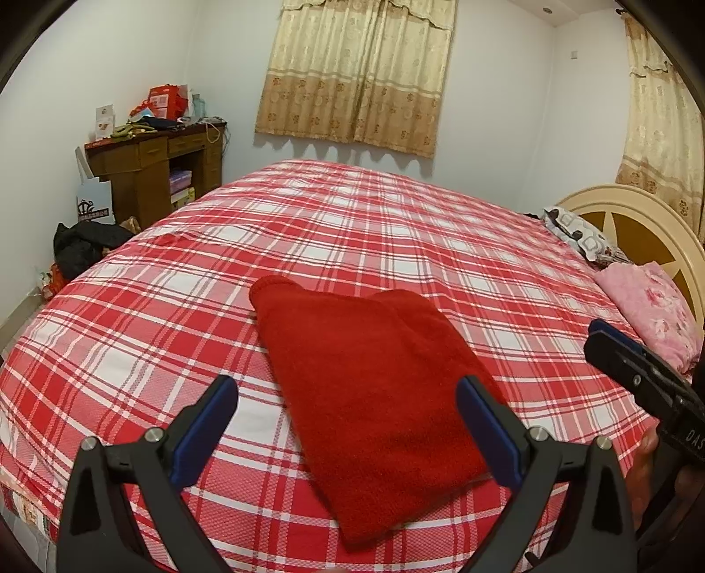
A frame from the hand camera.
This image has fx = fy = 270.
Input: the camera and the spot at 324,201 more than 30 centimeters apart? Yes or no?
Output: Yes
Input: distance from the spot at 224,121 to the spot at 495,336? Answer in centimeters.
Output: 247.2
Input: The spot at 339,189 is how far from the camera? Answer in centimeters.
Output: 84.1
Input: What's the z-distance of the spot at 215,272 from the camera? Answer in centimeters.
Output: 36.1
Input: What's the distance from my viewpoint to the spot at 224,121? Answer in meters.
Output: 1.778
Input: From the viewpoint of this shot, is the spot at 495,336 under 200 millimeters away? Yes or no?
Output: No
